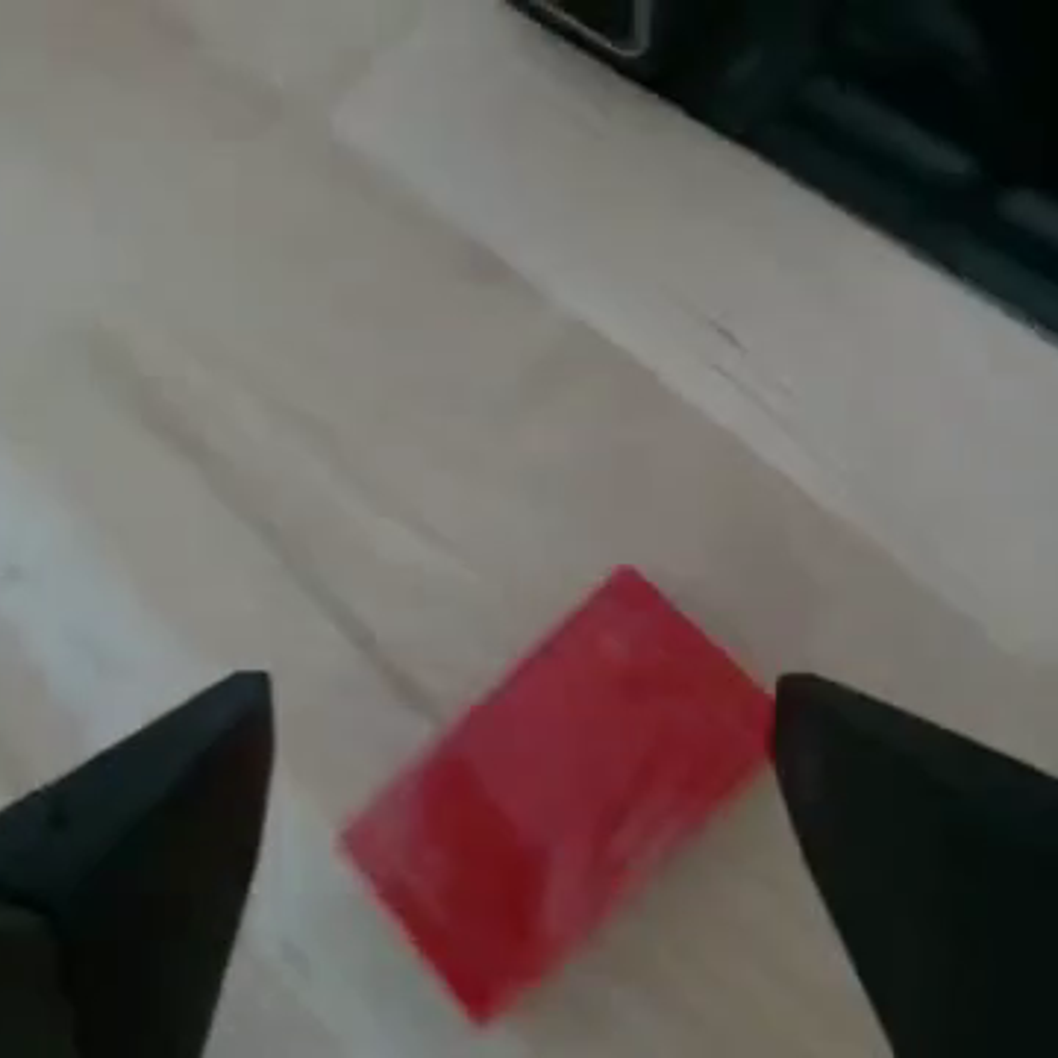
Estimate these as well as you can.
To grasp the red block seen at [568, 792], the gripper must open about 3 centimetres.
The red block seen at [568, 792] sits 14 centimetres from the camera.
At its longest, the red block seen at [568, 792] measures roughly 6 centimetres.
